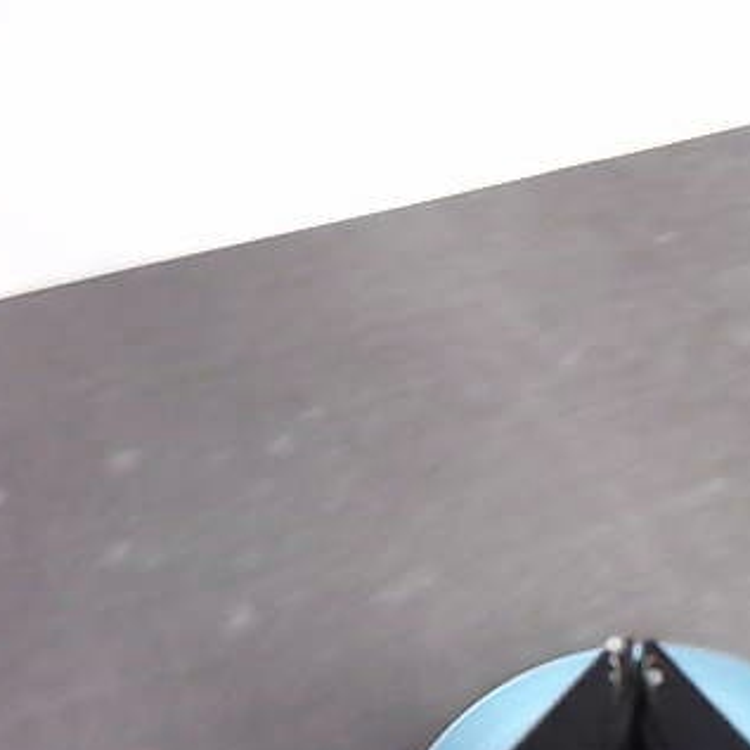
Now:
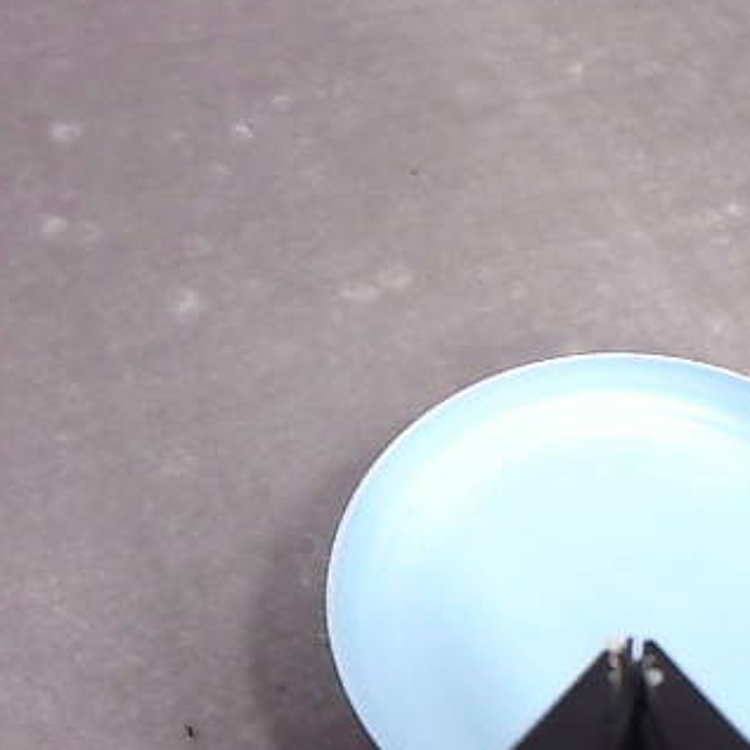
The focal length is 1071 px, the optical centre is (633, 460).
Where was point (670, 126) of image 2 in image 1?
[656, 408]
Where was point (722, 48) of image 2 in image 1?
[698, 329]
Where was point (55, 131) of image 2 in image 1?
[117, 460]
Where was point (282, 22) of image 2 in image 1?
[311, 337]
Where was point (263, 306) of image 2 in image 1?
[306, 616]
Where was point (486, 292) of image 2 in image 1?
[502, 585]
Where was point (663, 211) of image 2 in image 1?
[655, 492]
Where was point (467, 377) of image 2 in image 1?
[489, 671]
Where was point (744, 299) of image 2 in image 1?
[732, 573]
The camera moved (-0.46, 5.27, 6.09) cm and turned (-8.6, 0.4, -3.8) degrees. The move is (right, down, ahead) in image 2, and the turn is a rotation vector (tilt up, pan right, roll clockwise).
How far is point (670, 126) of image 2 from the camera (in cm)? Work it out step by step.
In image 1: (656, 408)
Lens distortion: small
Without the rotation = (656, 408) rotated by (8.6, -0.4, 3.8) degrees = (658, 246)
Shift in y = 246 - 126 = 120 px
Pixels from centre = 246 - 460 = -214 px
Depth = (focal length * move down - pixels from centre * move ahead) / shift = (1071 * 5.27 - (-214) * 6.09) / 120 = (5644.17 - (-1303.26)) / 120 = 6947.43 / 120 = 57.9 cm
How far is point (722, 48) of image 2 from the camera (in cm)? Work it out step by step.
In image 1: (698, 329)
Lens distortion: small
Without the rotation = (698, 329) rotated by (8.6, -0.4, 3.8) degrees = (707, 166)
Shift in y = 166 - 48 = 118 px
Pixels from centre = 166 - 460 = -294 px
Depth = (focal length * move down - pixels from centre * move ahead) / shift = (1071 * 5.27 - (-294) * 6.09) / 118 = (5644.17 - (-1790.46)) / 118 = 7434.63 / 118 = 63.0 cm
